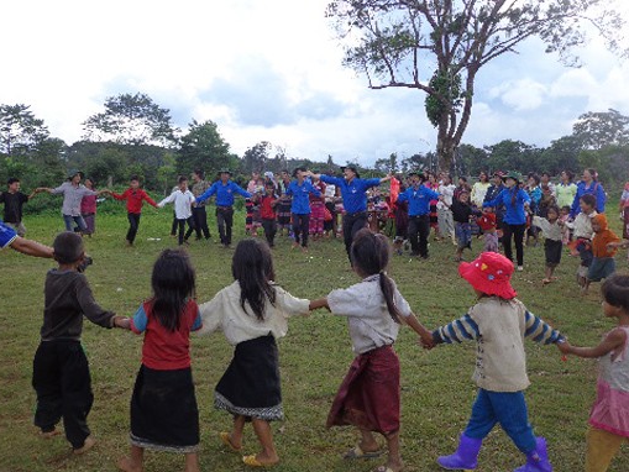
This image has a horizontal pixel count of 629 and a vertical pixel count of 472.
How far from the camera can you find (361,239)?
3.55 m

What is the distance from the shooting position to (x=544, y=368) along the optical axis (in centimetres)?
536

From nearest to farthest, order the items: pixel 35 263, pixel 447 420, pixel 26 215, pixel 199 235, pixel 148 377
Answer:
pixel 148 377
pixel 447 420
pixel 35 263
pixel 199 235
pixel 26 215

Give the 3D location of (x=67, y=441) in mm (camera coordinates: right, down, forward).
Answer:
(-1786, 1486, 3937)

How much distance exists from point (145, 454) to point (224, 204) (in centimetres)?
975

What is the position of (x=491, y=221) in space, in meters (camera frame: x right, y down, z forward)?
(3.24, -0.26, 10.07)

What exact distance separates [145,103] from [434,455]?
2141 inches

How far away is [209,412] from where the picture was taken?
14.5 ft

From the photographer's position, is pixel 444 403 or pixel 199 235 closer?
pixel 444 403

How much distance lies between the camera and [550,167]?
129 feet

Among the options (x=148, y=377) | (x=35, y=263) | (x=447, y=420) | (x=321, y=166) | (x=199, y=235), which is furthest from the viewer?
(x=321, y=166)

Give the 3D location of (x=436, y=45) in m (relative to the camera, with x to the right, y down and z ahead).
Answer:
(4.21, -6.58, 18.90)

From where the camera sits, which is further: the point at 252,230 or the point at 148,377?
the point at 252,230

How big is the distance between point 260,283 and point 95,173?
28.8 meters

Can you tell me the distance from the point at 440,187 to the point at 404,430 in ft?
36.9

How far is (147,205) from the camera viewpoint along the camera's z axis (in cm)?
2363

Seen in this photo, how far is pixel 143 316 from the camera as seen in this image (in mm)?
3283

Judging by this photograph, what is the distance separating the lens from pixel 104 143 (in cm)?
4987

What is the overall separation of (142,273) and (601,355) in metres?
8.47

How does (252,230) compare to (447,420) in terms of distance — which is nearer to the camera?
(447,420)

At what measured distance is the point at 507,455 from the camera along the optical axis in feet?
12.3

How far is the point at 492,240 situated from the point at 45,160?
27262 mm

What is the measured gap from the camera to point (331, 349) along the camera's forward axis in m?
5.83
